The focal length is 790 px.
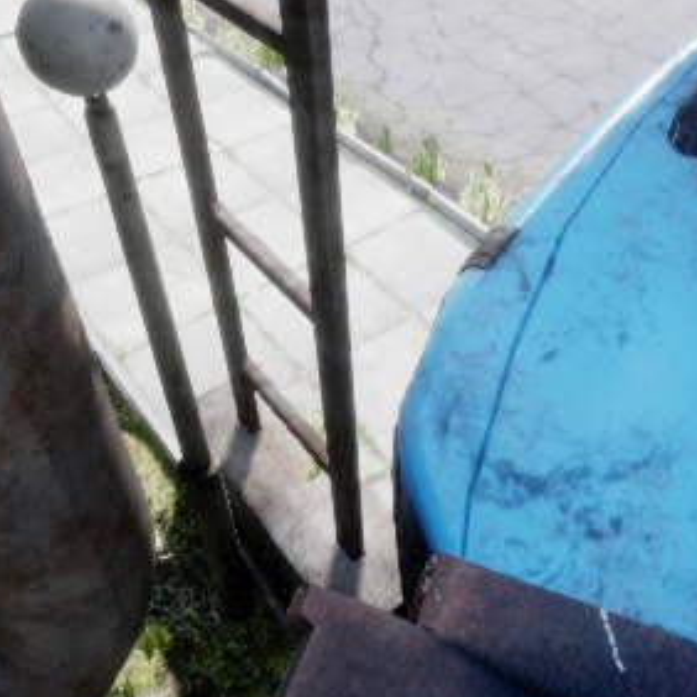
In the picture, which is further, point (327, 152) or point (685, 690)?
point (327, 152)

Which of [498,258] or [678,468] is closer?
[678,468]

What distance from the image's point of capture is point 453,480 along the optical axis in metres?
1.53

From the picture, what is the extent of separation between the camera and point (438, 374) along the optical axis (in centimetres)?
166

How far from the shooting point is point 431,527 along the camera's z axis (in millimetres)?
1496

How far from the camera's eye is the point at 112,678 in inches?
125

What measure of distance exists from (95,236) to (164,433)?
2.50m

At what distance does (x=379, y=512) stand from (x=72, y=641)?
1.77 m

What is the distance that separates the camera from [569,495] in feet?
4.86

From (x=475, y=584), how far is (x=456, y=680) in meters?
0.16

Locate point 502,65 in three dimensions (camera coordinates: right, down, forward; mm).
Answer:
(1835, -3351, 8883)

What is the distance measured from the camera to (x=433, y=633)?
1.38m

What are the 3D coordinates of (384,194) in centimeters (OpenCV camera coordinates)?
(35, -146, 722)

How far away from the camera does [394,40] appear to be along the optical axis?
31.0 feet

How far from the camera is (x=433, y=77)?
8737mm

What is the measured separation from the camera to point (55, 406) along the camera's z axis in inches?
87.3

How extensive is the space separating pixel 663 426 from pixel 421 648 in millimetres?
618

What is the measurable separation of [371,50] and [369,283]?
4233 mm

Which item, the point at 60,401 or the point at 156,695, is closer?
the point at 60,401

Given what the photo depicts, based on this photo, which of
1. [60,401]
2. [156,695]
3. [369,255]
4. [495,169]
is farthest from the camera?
[495,169]

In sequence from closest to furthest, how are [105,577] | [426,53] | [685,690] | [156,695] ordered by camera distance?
[685,690] → [105,577] → [156,695] → [426,53]

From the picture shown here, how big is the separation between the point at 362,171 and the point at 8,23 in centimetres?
576

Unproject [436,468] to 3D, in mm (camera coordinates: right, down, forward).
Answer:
(174, 222, 1546)
